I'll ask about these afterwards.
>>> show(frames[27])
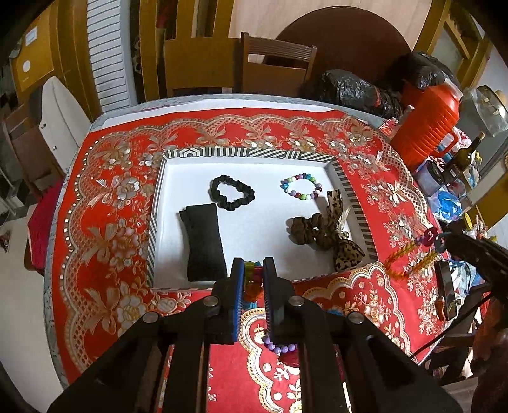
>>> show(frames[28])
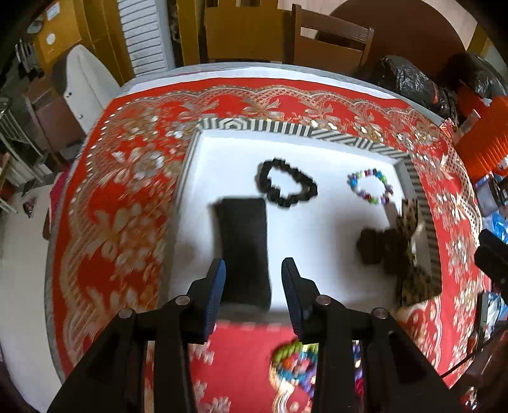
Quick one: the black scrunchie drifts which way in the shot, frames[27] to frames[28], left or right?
right
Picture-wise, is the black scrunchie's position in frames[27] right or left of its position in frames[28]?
left
